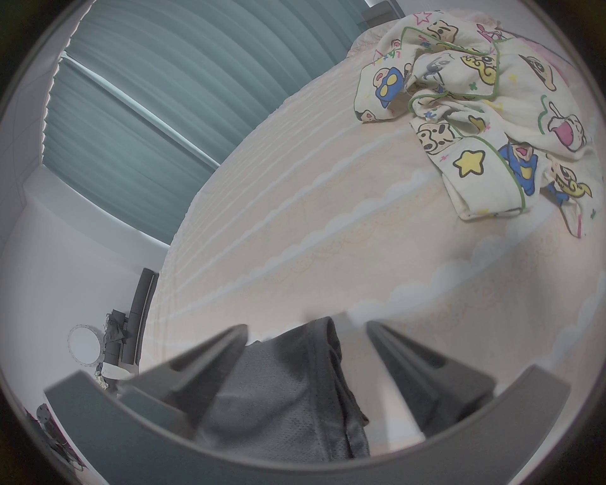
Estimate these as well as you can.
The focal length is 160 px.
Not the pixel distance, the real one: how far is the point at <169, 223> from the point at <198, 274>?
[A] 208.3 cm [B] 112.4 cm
[A] 208.3 cm
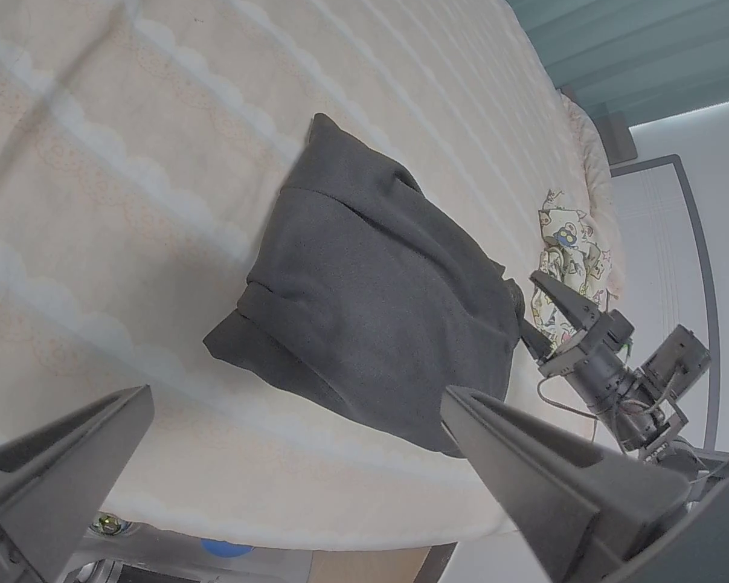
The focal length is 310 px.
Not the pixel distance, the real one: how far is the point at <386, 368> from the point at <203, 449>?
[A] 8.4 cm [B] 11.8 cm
[B] 11.8 cm
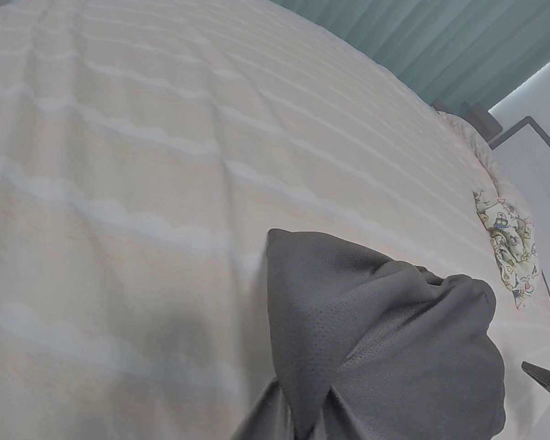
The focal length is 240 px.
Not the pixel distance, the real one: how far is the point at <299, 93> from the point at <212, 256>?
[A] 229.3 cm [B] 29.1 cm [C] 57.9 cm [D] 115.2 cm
[B] 29.1 cm
